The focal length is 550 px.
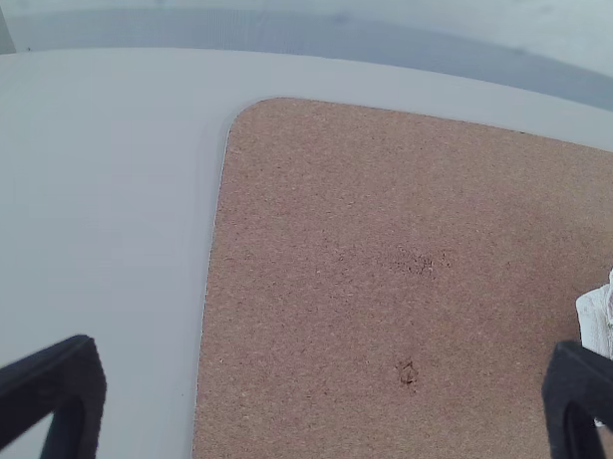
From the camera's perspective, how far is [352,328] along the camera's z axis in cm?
31.8

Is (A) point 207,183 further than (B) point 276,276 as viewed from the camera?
Yes

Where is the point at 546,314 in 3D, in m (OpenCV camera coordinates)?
(0.160, 0.056, 0.335)

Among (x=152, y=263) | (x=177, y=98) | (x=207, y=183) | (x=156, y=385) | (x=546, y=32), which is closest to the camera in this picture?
(x=156, y=385)

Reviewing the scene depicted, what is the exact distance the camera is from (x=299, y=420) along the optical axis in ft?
0.958

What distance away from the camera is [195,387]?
0.970 ft

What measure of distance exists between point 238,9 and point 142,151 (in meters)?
0.411

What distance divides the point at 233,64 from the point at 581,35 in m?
0.557

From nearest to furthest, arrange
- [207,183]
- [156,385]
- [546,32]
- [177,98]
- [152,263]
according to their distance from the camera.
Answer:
[156,385]
[152,263]
[207,183]
[177,98]
[546,32]

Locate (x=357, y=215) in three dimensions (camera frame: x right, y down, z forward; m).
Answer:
(0.032, -0.009, 0.349)

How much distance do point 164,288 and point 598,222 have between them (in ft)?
1.037

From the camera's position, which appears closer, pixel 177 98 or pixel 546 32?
pixel 177 98

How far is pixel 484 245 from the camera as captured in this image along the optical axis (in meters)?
0.350

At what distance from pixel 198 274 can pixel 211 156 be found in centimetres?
8.2

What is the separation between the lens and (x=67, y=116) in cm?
36.0

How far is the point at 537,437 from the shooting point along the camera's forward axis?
0.980 feet

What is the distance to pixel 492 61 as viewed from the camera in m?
0.748

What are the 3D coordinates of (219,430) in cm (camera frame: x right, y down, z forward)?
(-4.9, 11.1, 28.5)

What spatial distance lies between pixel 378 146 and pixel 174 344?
0.619ft

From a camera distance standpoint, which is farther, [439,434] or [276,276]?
[276,276]

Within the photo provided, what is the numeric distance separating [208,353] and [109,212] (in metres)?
0.113

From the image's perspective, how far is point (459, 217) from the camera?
357 millimetres

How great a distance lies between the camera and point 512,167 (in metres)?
0.380
